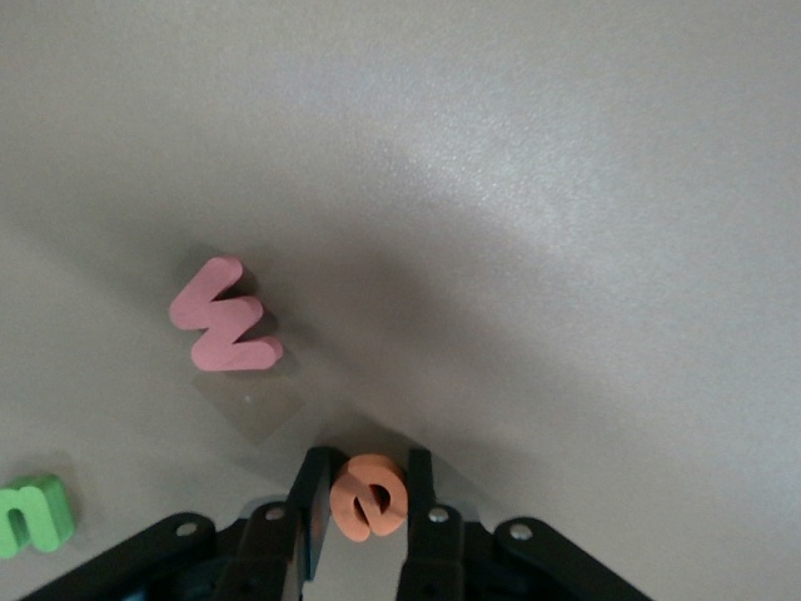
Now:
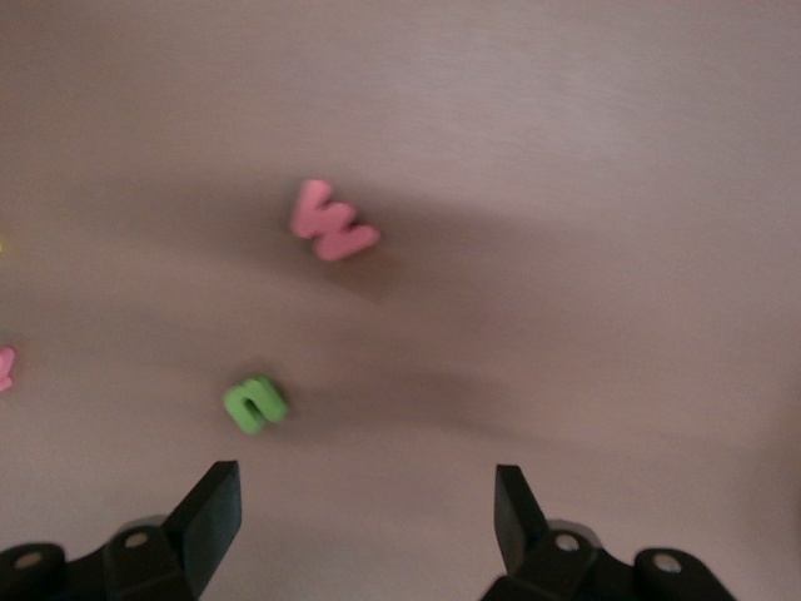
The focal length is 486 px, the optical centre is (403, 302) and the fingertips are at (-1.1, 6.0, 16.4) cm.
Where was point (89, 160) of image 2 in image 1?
out of view
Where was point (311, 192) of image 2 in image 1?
[210, 273]
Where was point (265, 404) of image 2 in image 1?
[39, 522]
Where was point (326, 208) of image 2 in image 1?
[223, 301]
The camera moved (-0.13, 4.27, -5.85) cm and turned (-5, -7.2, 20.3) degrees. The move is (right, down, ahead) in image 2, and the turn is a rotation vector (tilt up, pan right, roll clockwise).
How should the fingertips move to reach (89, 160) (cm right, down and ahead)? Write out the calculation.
Same point in image 1: out of view, so can't triangulate
Estimated depth ≈ 21.7 cm
Right of the camera ≈ -14.2 cm
Down from the camera ≈ -6.4 cm
From the fingertips = (right, down, depth) − fingertips = (-14.2, -6.4, 21.7) − (-1.1, 6.0, 16.4) = (-13.1, -12.4, 5.3) cm
Between the fingers? no
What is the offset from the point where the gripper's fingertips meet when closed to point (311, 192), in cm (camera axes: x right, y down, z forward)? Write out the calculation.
Same point in image 1: (210, 273)
Lens distortion: small
With the camera's turn undone = (210, 273) rotated by (5, 7.2, -20.3) degrees = (271, 289)
Shift in y = 289 − 192 = 97 px
Pixels from centre = 289 − 302 = -13 px
Depth = (focal length × move down − pixels from centre × move ahead) ÷ shift = (486 × 4.27 − (-13) × (-5.85)) ÷ 97 = (2075.22 − 76.05) ÷ 97 = 1999.17 ÷ 97 = 20.6 cm
Right of the camera = (x − centre x) × depth ÷ focal length = (311 − 403) × 20.6 ÷ 486 = -3.9 cm
Down from the camera = (y − centre y) × depth ÷ focal length = (192 − 302) × 20.6 ÷ 486 = -4.7 cm
From the fingertips = (right, down, depth) − fingertips = (-3.9, -4.7, 20.6) − (-1.1, 6.0, 16.4) = (-2.8, -10.7, 4.2) cm
Between the fingers? no
